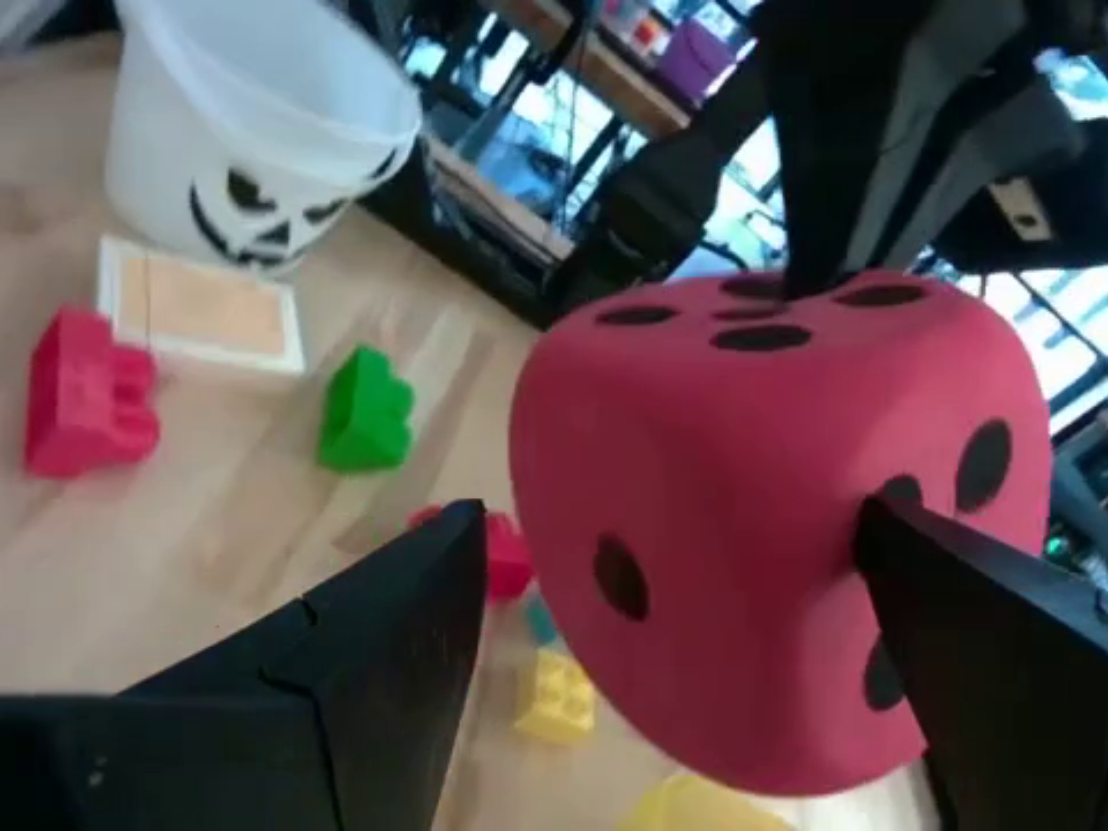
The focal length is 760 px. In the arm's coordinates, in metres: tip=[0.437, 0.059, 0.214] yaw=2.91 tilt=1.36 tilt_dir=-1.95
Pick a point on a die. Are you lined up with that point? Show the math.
Die: at (776, 499)
Where the gripper would land if lowered straight down: (696, 539)
Error right in the image ≈ 0.007 m
Error up in the image ≈ 0.003 m
Image right, in the arm's axes = (cos(yaw), sin(yaw)) = (cos(2.91), sin(2.91)) = (-0.973, 0.230)
Image up, in the arm's axes = (-sin(yaw), cos(yaw)) = (-0.230, -0.973)
Move = error right × image right + error up × image up = 0.007 × (-0.973, 0.230) + 0.003 × (-0.230, -0.973) = (-0.008, -0.001) m
New position = tip + move = (0.437, 0.059) + (-0.008, -0.001) = (0.429, 0.058) m
Length of the move = √((-0.008)² + (-0.001)²) = 0.008 m
Lined up (within 0.02 m)? 0.008 < 0.02, so yes
